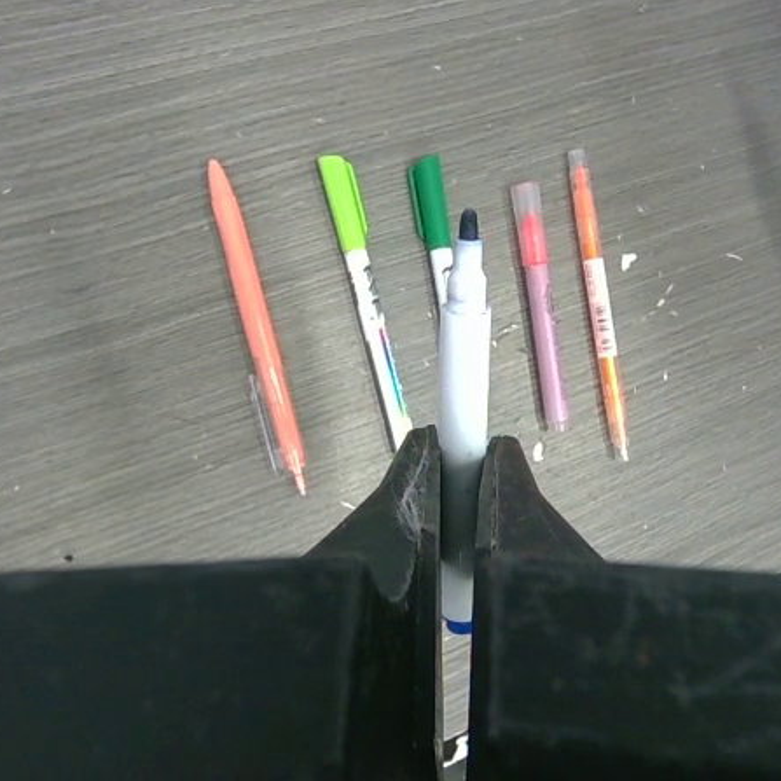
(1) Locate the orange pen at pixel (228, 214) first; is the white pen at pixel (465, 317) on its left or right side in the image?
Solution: right
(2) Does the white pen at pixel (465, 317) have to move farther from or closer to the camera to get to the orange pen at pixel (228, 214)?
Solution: farther
